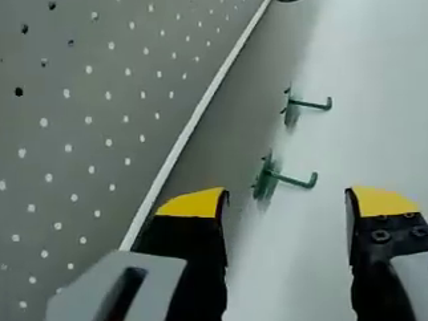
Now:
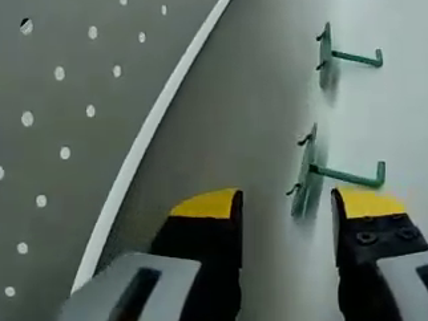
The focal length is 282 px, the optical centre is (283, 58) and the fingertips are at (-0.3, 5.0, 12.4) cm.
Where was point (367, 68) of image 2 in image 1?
[319, 111]
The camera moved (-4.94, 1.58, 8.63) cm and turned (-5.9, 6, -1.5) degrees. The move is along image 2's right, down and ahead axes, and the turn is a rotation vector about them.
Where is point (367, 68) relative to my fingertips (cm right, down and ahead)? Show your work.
Match in image 1: (319, 111)
Lens distortion: small
With the camera's turn undone = (319, 111) rotated by (5.9, -6, 1.5) degrees = (288, 82)
Shift in x = 288 − 367 = -79 px
Pixels from centre = 288 − 283 = 5 px
Depth = (focal length × move right − pixels from centre × move ahead) ÷ shift = (282 × (-4.94) − 5 × 8.63) ÷ (-79) = (-1393.08 − 43.15) ÷ (-79) = -1436.23 ÷ (-79) = 18.2 cm
Right of the camera ≈ 5.6 cm
Down from the camera ≈ 0.6 cm
From the fingertips = (right, down, depth) − fingertips = (5.6, 0.6, 18.2) − (-0.3, 5.0, 12.4) = (5.9, -4.4, 5.8) cm
Between the fingers? no
